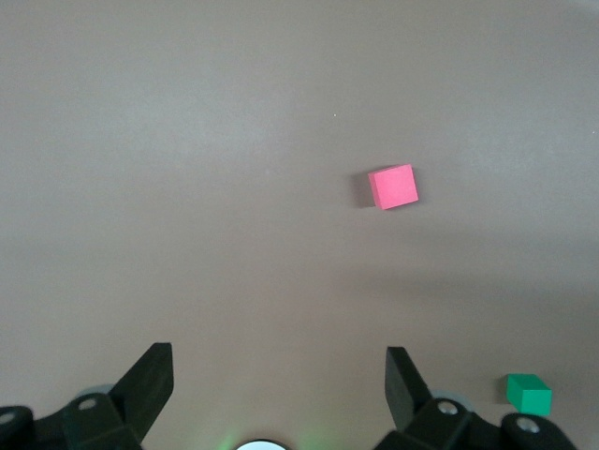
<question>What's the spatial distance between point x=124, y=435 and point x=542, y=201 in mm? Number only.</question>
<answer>713</answer>
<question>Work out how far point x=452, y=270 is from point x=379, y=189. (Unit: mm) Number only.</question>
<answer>214</answer>
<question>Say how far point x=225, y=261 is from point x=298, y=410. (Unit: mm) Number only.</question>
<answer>326</answer>
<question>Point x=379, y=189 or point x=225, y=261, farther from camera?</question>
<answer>point x=225, y=261</answer>
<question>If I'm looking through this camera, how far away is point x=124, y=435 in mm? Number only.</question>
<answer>84</answer>
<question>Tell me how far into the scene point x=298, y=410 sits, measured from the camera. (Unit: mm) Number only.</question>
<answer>704</answer>
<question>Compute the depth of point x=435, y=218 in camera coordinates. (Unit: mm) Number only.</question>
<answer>635</answer>
